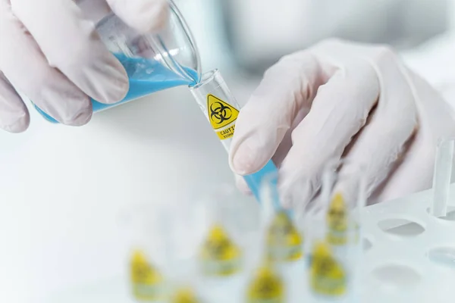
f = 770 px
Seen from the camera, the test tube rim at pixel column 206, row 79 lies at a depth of 36cm.
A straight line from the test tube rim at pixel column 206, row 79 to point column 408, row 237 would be 12cm long.
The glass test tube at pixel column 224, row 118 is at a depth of 37cm.
